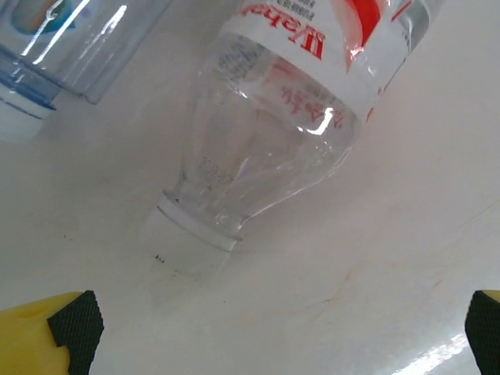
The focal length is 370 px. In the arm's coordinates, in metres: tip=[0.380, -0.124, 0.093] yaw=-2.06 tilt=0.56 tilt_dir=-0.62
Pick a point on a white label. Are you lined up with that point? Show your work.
White label: at (330, 8)
Spot straight below the gripper: (268, 267)
Gap right in the picture ≈ 0.016 m
Gap up in the picture ≈ 0.085 m
Picture right, in the arm's axes = (cos(yaw), sin(yaw)) = (cos(-2.06), sin(-2.06)) = (-0.470, -0.883)
Picture up, in the arm's axes = (-sin(yaw), cos(yaw)) = (0.883, -0.470)
Move = gap right × picture right + gap up × picture up = 0.016 × (-0.470, -0.883) + 0.085 × (0.883, -0.470) = (0.068, -0.054) m
Goal = tip + move = (0.380, -0.124) + (0.068, -0.054) = (0.448, -0.178) m
Length of the move = √(0.068² + (-0.054)²) = 0.087 m
Lined up (within 0.02 m)? 0.087 ≥ 0.02, so no
